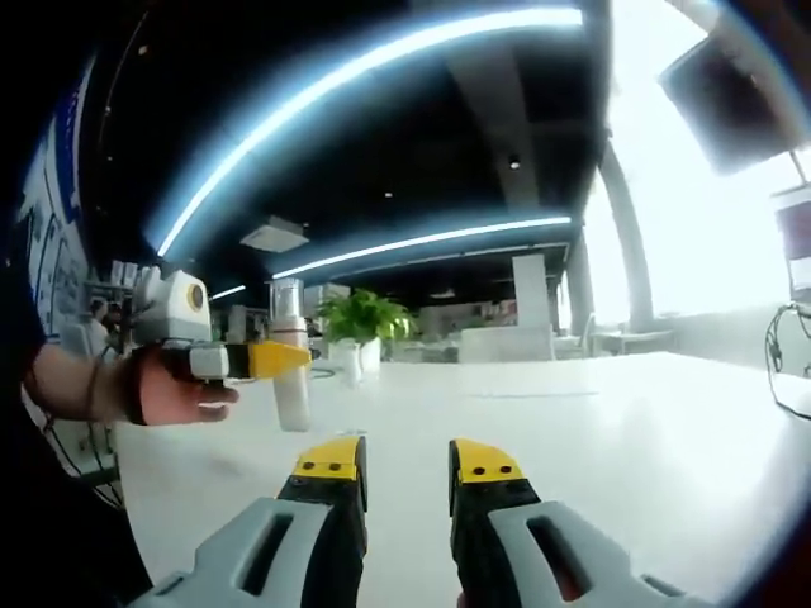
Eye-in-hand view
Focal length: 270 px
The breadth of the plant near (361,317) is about 18.9 centimetres.
